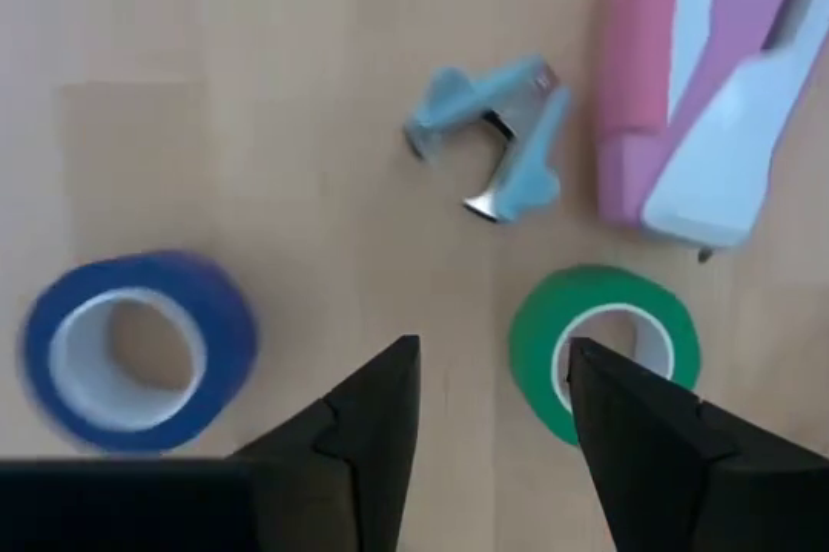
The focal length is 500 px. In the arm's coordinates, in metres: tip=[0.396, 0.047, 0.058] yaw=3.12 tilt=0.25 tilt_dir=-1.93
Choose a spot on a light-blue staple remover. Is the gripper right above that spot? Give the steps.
Light-blue staple remover: at (533, 163)
Where the gripper would land: (464, 300)
Offset right in the image ≈ 0.019 m
Offset up in the image ≈ 0.047 m
Image right, in the arm's axes = (cos(yaw), sin(yaw)) = (cos(3.12), sin(3.12)) = (-1.000, 0.022)
Image up, in the arm's axes = (-sin(yaw), cos(yaw)) = (-0.022, -1.000)
Move = offset right × image right + offset up × image up = 0.019 × (-1.000, 0.022) + 0.047 × (-0.022, -1.000) = (-0.020, -0.047) m
Target = tip + move = (0.396, 0.047) + (-0.020, -0.047) = (0.376, 0.000) m
Distance to move = √((-0.020)² + (-0.047)²) = 0.051 m
Lined up (within 0.02 m)? 0.051 ≥ 0.02, so no
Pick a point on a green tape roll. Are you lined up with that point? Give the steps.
Green tape roll: at (541, 341)
Where the gripper would land: (464, 300)
Offset right in the image ≈ 0.024 m
Offset up in the image ≈ -0.011 m
Image right, in the arm's axes = (cos(yaw), sin(yaw)) = (cos(3.12), sin(3.12)) = (-1.000, 0.022)
Image up, in the arm's axes = (-sin(yaw), cos(yaw)) = (-0.022, -1.000)
Move = offset right × image right + offset up × image up = 0.024 × (-1.000, 0.022) + (-0.011) × (-0.022, -1.000) = (-0.024, 0.012) m
Target = tip + move = (0.396, 0.047) + (-0.024, 0.012) = (0.372, 0.059) m
Distance to move = √((-0.024)² + 0.012²) = 0.027 m
Lined up (within 0.02 m)? 0.027 ≥ 0.02, so no
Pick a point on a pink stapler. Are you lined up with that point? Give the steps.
Pink stapler: at (700, 115)
Where the gripper would land: (464, 300)
Offset right in the image ≈ 0.063 m
Offset up in the image ≈ 0.059 m
Image right, in the arm's axes = (cos(yaw), sin(yaw)) = (cos(3.12), sin(3.12)) = (-1.000, 0.022)
Image up, in the arm's axes = (-sin(yaw), cos(yaw)) = (-0.022, -1.000)
Move = offset right × image right + offset up × image up = 0.063 × (-1.000, 0.022) + 0.059 × (-0.022, -1.000) = (-0.064, -0.058) m
Target = tip + move = (0.396, 0.047) + (-0.064, -0.058) = (0.332, -0.011) m
Distance to move = √((-0.064)² + (-0.058)²) = 0.086 m
Lined up (within 0.02 m)? 0.086 ≥ 0.02, so no
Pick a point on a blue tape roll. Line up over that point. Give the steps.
Blue tape roll: at (137, 348)
Where the gripper would land: (464, 300)
Offset right in the image ≈ -0.115 m
Offset up in the image ≈ -0.014 m
Image right, in the arm's axes = (cos(yaw), sin(yaw)) = (cos(3.12), sin(3.12)) = (-1.000, 0.022)
Image up, in the arm's axes = (-sin(yaw), cos(yaw)) = (-0.022, -1.000)
Move = offset right × image right + offset up × image up = -0.115 × (-1.000, 0.022) + (-0.014) × (-0.022, -1.000) = (0.115, 0.011) m
Target = tip + move = (0.396, 0.047) + (0.115, 0.011) = (0.511, 0.058) m
Distance to move = √(0.115² + 0.011²) = 0.116 m
Lined up to begin with (within 0.02 m)? 0.116 ≥ 0.02, so no
